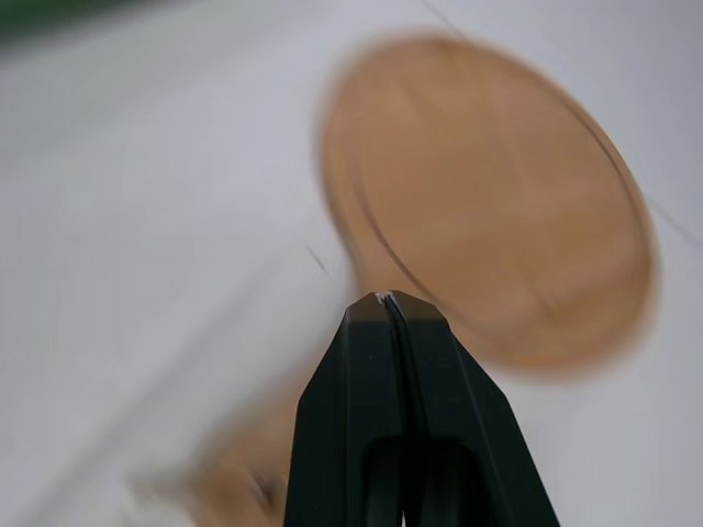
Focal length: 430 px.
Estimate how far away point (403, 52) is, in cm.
23.5
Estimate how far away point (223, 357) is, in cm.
17.9
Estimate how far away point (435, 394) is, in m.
0.062
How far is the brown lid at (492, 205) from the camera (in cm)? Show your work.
Actual size ≈ 18.4 cm
Edge pixels: (329, 119), (650, 288)
Size in the image = √((650 − 329)² + (288 − 119)²) = 363 px
Distance = focal length × actual size ÷ size in the image = 430 × 18.4 ÷ 363 = 21.8 cm
